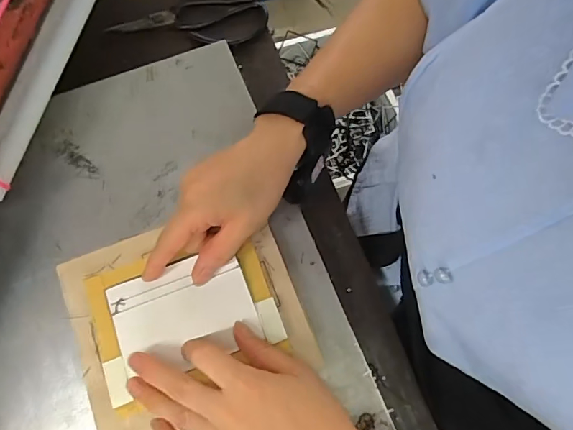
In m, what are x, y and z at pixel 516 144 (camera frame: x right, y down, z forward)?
(0.130, -0.040, 0.247)

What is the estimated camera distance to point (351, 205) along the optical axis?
0.550m

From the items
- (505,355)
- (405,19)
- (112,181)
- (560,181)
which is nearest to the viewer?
(560,181)

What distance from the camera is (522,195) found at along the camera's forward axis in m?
0.248

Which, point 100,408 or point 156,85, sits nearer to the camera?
point 100,408

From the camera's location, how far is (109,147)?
418 mm

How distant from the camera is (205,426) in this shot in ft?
0.948

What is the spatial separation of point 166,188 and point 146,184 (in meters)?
0.020

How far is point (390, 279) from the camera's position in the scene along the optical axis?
0.427 metres

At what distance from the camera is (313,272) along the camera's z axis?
389 millimetres

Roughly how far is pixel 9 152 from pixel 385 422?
0.377 meters

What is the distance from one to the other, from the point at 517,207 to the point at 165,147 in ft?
1.004

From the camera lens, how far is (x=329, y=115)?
1.142ft

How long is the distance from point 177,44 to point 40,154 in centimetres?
18.6

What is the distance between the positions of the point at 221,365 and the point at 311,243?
145 millimetres

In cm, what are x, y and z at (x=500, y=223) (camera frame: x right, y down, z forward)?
(12.7, 0.5, 25.9)

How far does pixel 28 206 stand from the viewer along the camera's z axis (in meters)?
0.396

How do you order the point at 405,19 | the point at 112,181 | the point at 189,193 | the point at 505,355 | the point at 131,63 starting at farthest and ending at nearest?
the point at 131,63 > the point at 112,181 > the point at 405,19 > the point at 189,193 > the point at 505,355

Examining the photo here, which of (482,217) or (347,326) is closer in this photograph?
(482,217)

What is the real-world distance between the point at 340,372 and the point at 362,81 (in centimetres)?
24.8

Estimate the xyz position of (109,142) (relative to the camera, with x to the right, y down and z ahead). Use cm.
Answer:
(-17.0, -6.9, 41.8)

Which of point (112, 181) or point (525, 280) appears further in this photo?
point (112, 181)

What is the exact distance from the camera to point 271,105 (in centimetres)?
34.5
